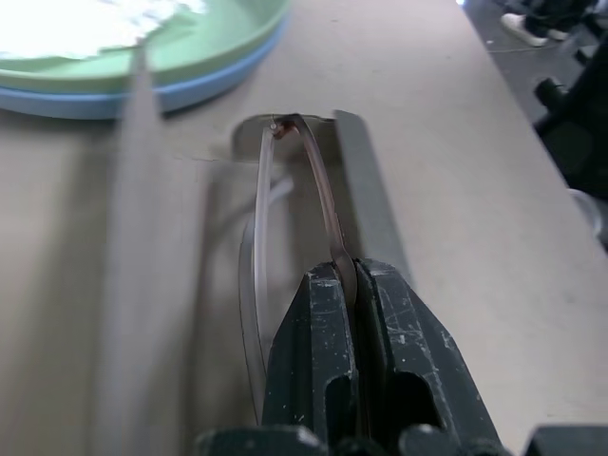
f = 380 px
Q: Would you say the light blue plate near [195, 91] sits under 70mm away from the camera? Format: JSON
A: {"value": false}
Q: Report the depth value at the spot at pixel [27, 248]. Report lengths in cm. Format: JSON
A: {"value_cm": 13}
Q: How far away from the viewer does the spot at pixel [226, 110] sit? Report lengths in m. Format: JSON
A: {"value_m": 0.17}
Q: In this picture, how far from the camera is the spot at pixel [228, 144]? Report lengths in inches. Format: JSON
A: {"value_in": 7}
